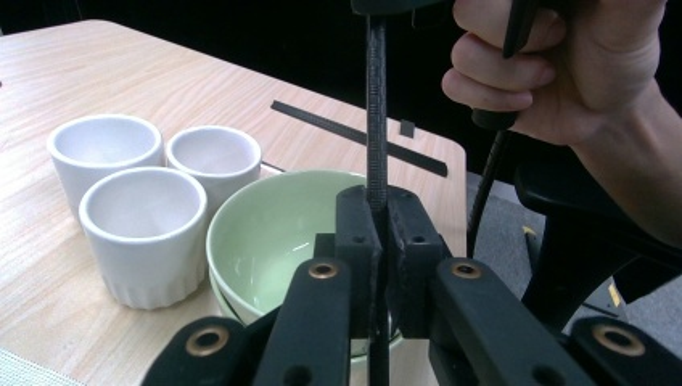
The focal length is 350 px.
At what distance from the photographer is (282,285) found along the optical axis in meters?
0.23

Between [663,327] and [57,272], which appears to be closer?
[57,272]

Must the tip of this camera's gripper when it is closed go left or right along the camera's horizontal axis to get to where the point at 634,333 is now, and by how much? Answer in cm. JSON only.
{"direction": "right", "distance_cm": 3.8}

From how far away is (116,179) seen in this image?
20.3 centimetres

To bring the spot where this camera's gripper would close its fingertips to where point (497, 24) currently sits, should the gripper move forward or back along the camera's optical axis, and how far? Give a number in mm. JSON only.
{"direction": "forward", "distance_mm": 49}

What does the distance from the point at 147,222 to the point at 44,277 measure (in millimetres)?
68

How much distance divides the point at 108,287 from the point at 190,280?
0.150ft

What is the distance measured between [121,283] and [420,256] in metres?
0.19

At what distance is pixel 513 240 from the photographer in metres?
1.47

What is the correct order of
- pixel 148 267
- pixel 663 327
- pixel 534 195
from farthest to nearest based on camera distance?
pixel 663 327, pixel 534 195, pixel 148 267

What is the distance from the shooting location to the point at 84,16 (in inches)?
49.37

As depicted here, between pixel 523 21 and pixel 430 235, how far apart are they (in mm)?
108

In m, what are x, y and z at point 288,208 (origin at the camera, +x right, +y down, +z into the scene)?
(-0.035, 0.010, 0.231)

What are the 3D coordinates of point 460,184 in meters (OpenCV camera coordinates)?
(0.144, -0.011, 0.420)

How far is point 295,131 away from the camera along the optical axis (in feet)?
1.39

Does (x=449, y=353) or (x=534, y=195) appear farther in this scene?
(x=534, y=195)

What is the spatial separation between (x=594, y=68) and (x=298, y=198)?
0.18 meters

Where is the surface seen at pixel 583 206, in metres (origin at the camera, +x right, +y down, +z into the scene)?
(0.249, 0.014, 0.356)

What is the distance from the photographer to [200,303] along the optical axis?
22.9 cm

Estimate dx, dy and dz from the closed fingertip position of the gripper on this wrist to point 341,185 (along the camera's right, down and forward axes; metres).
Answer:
(-0.009, -0.012, 0.124)

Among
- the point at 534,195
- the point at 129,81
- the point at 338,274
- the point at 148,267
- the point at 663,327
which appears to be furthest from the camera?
the point at 663,327

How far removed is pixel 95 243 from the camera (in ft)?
0.58

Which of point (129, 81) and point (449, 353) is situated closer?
point (449, 353)

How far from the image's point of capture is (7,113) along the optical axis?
32.4cm

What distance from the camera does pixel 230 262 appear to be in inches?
7.65

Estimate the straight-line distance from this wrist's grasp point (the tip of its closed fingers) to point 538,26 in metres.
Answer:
0.13

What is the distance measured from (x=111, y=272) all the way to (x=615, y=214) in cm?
43.6
